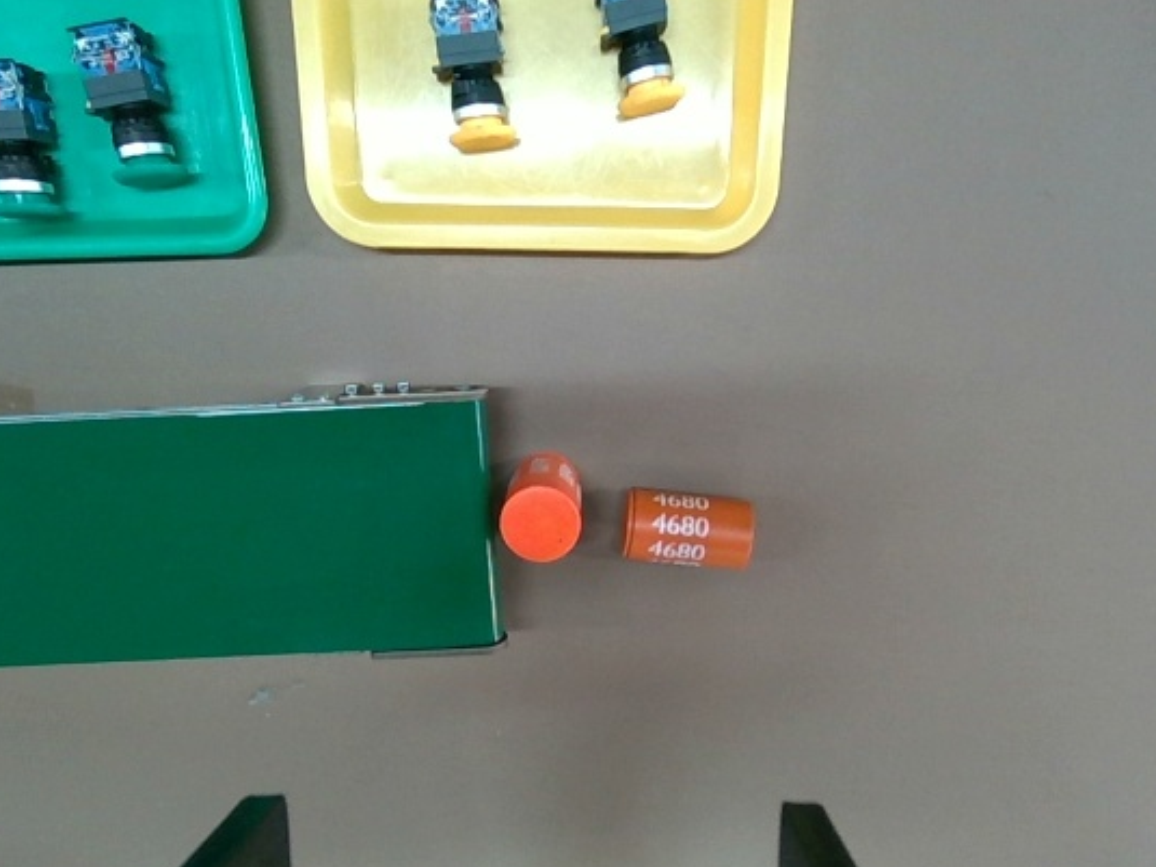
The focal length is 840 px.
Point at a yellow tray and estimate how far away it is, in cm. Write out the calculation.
Location: (686, 178)
Edges: (303, 125), (781, 125)
Size in pixels = 781 - 303 = 478 px
Actual size ~ 26.5 cm
Depth = focal length * actual size / size in pixels = 840 * 26.5 / 478 = 46.6 cm
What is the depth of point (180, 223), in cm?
49.0
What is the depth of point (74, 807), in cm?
62.2
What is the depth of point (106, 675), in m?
0.59
